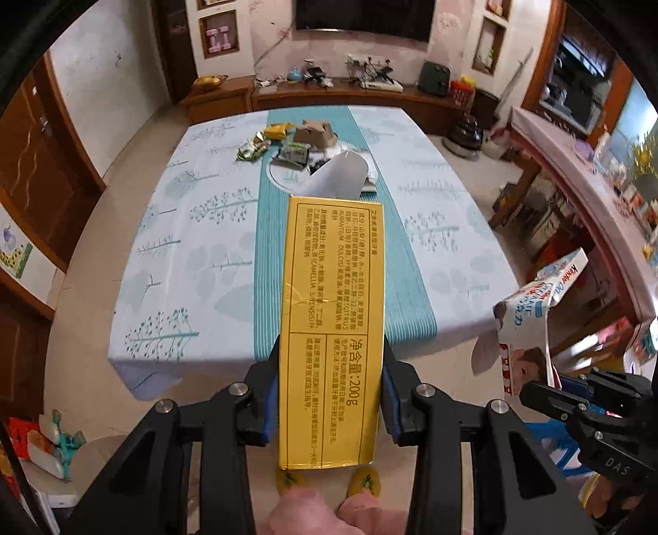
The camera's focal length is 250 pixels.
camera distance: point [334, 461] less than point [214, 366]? yep
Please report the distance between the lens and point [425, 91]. Looks like 158.0 cm.
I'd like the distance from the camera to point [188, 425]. That's 5.9 cm.
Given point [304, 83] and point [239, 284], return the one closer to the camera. point [239, 284]
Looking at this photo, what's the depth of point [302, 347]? About 8.9 cm from the camera.
